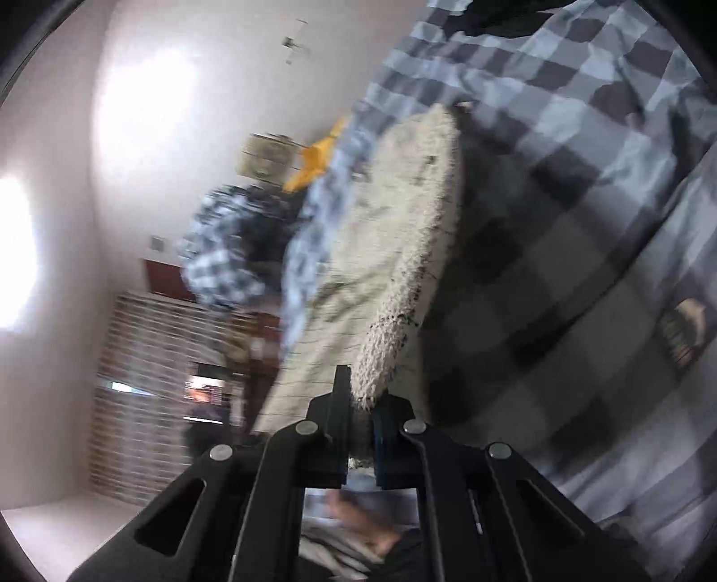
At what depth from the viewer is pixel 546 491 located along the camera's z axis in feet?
0.15

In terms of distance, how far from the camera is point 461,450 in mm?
68

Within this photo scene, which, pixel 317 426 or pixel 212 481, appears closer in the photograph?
pixel 212 481

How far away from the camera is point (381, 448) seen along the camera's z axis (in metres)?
0.07

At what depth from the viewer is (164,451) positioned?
84.89 inches

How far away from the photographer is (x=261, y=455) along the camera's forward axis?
0.218 ft

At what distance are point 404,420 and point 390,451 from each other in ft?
0.05

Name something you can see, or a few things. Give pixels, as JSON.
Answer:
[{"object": "garment", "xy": [403, 250]}, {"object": "bedspread", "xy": [582, 223]}, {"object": "checked blue shirt", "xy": [223, 241]}]

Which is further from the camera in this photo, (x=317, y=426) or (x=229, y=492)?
(x=317, y=426)

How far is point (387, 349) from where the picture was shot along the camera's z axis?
10.5 centimetres

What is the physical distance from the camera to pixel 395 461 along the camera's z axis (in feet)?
0.22

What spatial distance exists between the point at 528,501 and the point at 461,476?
2.2 centimetres

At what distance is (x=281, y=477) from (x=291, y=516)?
0.038ft

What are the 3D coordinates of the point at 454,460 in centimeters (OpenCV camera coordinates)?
(2.5, 4.1, 6.1)

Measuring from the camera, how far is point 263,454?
6.4 centimetres

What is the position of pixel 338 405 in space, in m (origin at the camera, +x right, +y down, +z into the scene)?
(-0.007, 0.035, 0.091)

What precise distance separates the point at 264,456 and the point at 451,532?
1.95 inches
